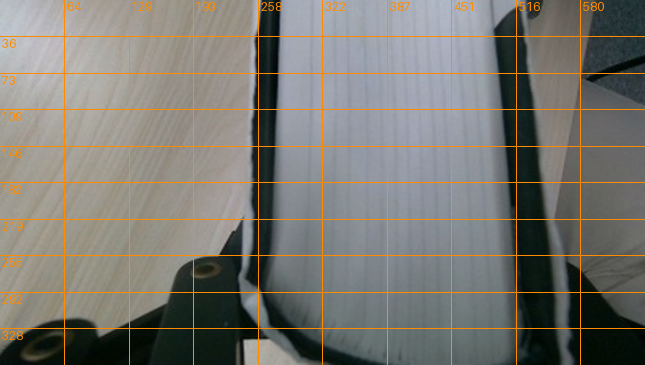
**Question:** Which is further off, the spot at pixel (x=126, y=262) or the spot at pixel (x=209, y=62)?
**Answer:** The spot at pixel (x=209, y=62)

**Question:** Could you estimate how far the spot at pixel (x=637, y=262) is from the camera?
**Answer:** 30.5 cm

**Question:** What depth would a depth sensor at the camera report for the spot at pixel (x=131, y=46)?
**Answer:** 29.6 cm

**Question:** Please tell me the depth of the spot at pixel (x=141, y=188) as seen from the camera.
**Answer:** 26.5 cm

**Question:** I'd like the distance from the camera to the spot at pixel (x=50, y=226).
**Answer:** 26.0 cm

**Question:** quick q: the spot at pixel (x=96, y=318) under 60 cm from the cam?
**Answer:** Yes

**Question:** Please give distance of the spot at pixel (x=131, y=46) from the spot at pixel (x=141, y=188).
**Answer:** 12.5 cm

